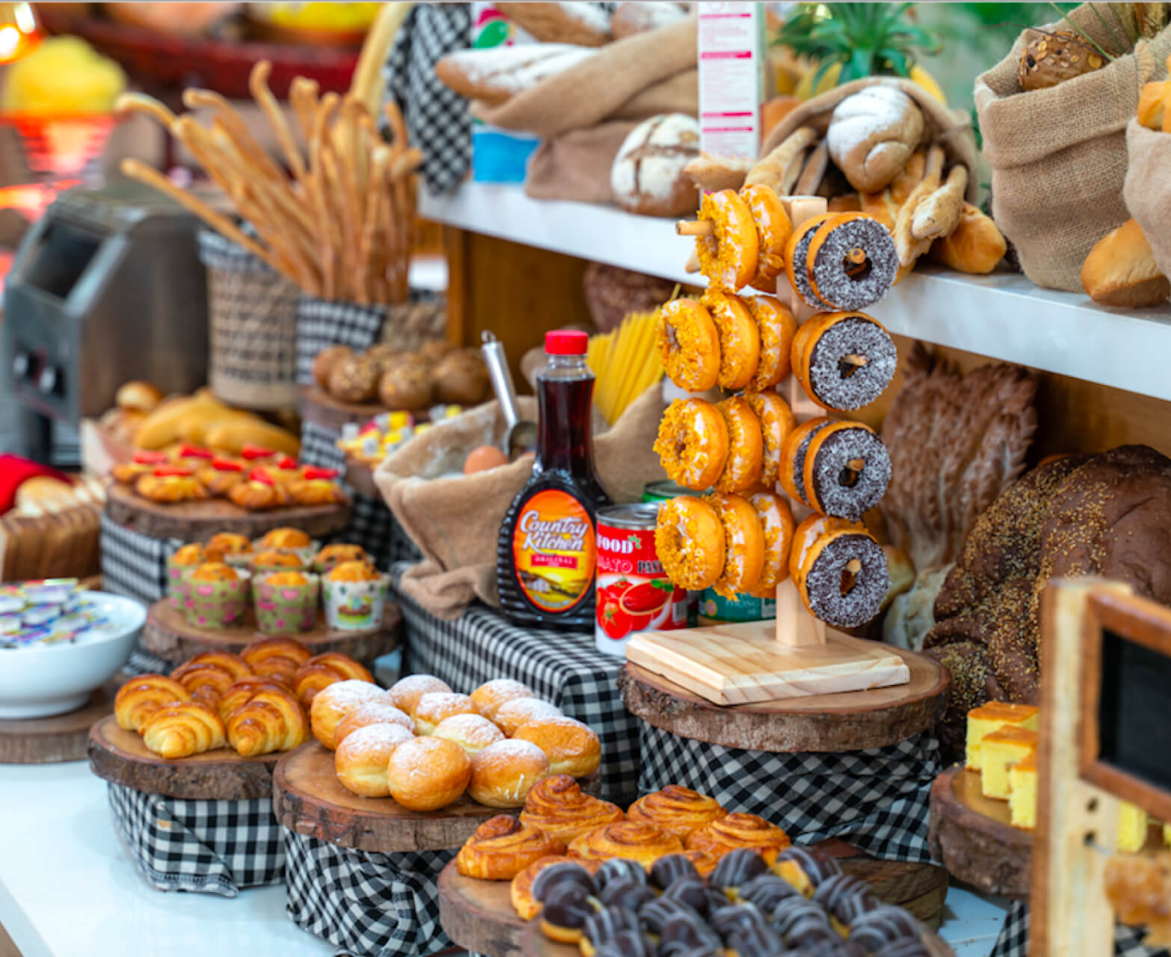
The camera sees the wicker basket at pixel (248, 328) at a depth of 2.59 meters.
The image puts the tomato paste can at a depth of 1.66 meters.
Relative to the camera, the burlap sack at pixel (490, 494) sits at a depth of 1.84 meters.
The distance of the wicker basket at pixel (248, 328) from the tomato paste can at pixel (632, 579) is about 1.05 meters.
